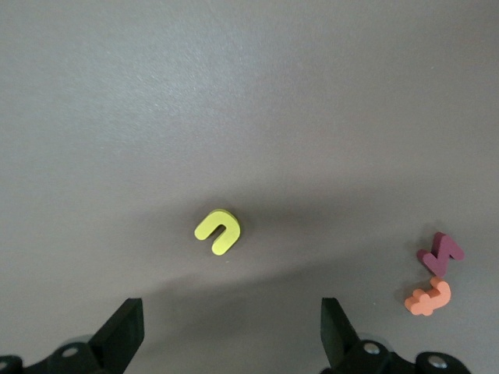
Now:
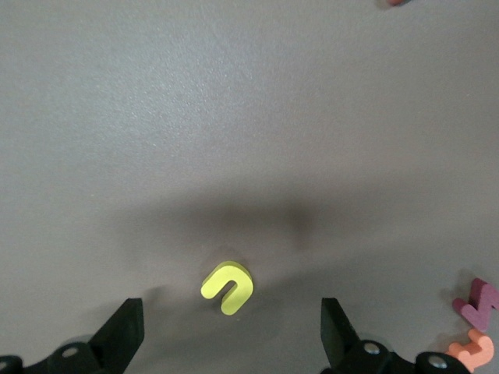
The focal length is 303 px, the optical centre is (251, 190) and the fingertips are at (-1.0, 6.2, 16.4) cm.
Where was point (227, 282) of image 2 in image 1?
[217, 226]
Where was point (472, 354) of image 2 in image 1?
[432, 297]
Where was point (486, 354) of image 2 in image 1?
[443, 297]
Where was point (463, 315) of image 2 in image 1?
[425, 263]
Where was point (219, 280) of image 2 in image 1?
[211, 223]
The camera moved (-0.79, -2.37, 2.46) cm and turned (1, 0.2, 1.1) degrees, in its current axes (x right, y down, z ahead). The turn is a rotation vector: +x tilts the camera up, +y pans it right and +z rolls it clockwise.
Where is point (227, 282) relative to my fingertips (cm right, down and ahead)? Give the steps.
Same point in image 1: (217, 226)
Lens distortion: small
With the camera's turn undone = (217, 226) rotated by (-1, -0.2, -1.1) degrees = (217, 232)
Parallax in y = 232 - 282 = -50 px
Pixels from centre = 232 - 190 = 42 px
Depth = (focal length · move down - pixels from centre · move ahead) / parallax = (303 · (-2.37) - 42 · 2.46) / (-50) = (-718.11 - 103.32) / (-50) = -821.43 / (-50) = 16.4 cm
Right of the camera = (x - centre x) · depth / focal length = (227 - 251) · 16.4 / 303 = -1.3 cm
Down from the camera = (y - centre y) · depth / focal length = (282 - 190) · 16.4 / 303 = 5.0 cm
Offset = (right, down, depth) - fingertips = (-1.3, 5.0, 16.4) - (-1.0, 6.2, 16.4) = (-0.3, -1.2, 0.0) cm
Between the fingers? maybe
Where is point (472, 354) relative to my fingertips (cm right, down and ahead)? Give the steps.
Same point in image 1: (432, 297)
Lens distortion: small
With the camera's turn undone = (432, 297) rotated by (-1, -0.2, -1.1) degrees = (434, 299)
Parallax in y = 299 - 354 = -55 px
Pixels from centre = 299 - 190 = 109 px
Depth = (focal length · move down - pixels from centre · move ahead) / parallax = (303 · (-2.37) - 109 · 2.46) / (-55) = (-718.11 - 268.14) / (-55) = -986.25 / (-55) = 17.9 cm
Right of the camera ≈ 13.2 cm
Down from the camera ≈ 9.8 cm
Offset = (right, down, depth) - fingertips = (13.2, 9.8, 17.9) - (-1.0, 6.2, 16.4) = (14.2, 3.6, 1.5) cm
Between the fingers? no
